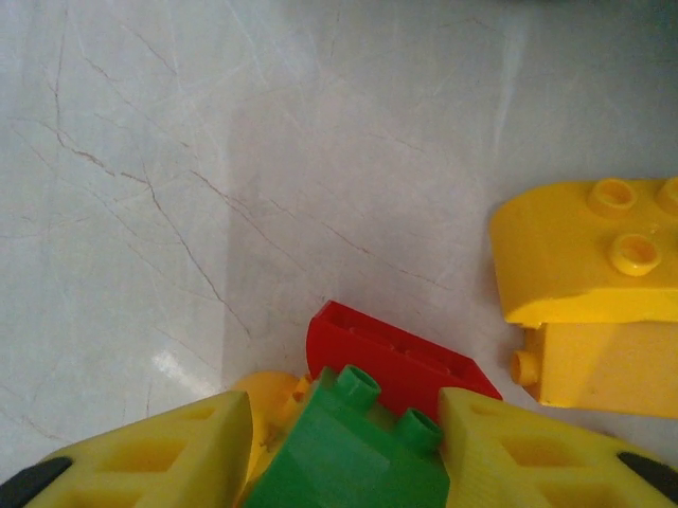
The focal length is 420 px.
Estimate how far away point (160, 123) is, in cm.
13.4
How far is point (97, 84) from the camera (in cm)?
13.7
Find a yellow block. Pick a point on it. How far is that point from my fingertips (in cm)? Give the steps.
Where the fingertips would meet: pixel (340, 412), depth ≈ 9.3 cm
Yellow block: pixel (585, 251), depth ≈ 9.6 cm
Forward = object depth - fingertip depth = 9.6 - 9.3 = 0.3 cm
Right of the fingertips ≈ 5.7 cm
Down from the fingertips ≈ -3.6 cm
Straight-line distance = √(forward² + right² + down²) = √(0.3² + 5.7² + (-3.6)²) = 6.7 cm
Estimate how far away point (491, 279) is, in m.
0.124
